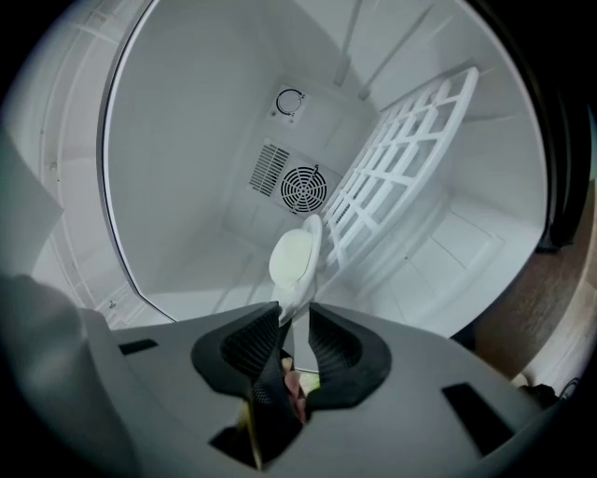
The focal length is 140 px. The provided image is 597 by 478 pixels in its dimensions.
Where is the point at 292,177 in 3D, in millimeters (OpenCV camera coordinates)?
(-7, -104, 240)

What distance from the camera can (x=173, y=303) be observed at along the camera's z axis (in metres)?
0.157

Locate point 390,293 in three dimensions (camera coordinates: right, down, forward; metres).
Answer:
(0.198, 0.121, 0.255)

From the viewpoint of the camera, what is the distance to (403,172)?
7.9cm

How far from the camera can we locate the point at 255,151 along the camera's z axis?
0.750 feet

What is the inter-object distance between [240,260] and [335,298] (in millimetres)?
242

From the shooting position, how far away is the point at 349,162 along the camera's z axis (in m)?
0.225

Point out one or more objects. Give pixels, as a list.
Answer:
- white wire shelf (391, 160)

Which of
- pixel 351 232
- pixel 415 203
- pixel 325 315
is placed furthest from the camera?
pixel 415 203

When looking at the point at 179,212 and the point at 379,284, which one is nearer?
the point at 179,212

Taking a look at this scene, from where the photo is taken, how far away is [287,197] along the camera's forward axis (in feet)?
0.846

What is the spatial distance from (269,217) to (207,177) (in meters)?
0.140

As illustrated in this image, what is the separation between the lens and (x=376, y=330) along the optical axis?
2.43 inches

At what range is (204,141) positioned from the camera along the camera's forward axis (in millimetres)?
137

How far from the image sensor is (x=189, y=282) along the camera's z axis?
0.634 feet

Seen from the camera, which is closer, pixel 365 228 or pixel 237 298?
pixel 365 228

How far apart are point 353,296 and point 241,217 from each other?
0.342 metres

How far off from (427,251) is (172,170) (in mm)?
412
